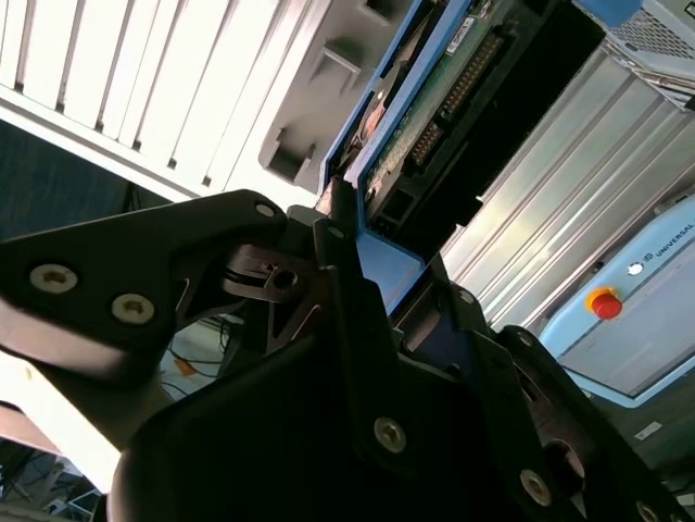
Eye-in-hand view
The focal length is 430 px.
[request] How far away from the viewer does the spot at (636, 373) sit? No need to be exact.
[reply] 57 centimeters
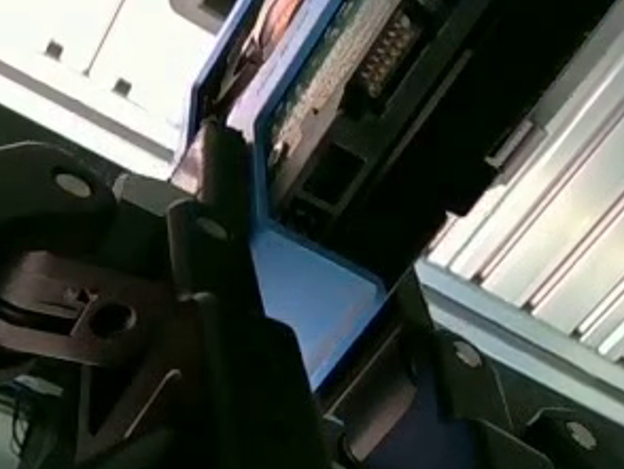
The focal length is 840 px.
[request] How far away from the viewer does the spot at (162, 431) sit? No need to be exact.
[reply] 9 centimeters
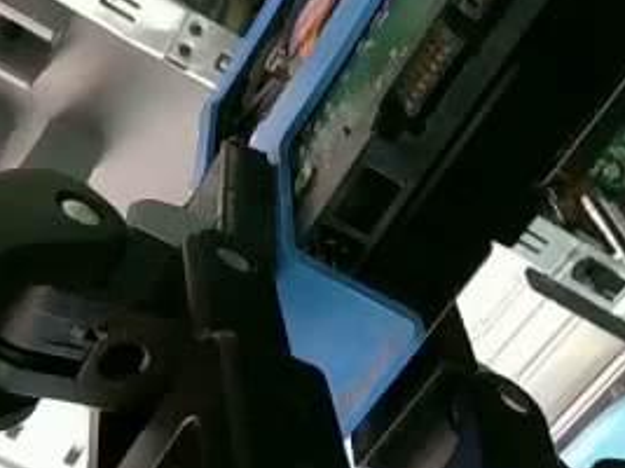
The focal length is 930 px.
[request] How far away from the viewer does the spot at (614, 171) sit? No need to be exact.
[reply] 46 centimeters
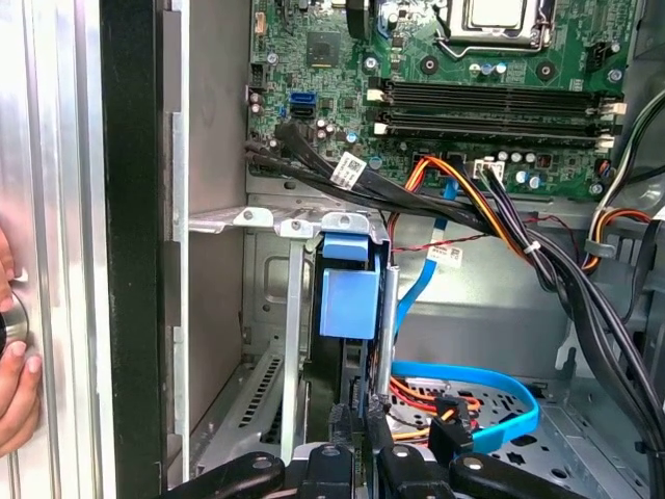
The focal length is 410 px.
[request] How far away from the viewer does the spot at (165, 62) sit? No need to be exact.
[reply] 13 centimeters
